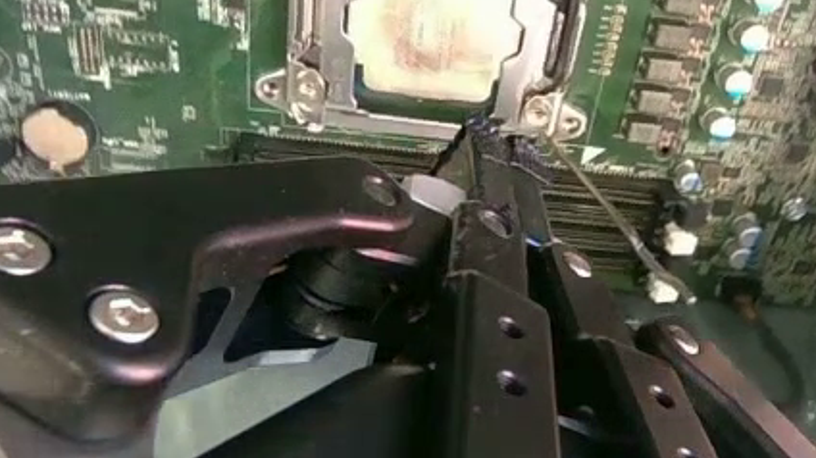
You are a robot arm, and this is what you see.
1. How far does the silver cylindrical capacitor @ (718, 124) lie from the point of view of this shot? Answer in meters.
Roughly 0.231 m from the viewpoint.
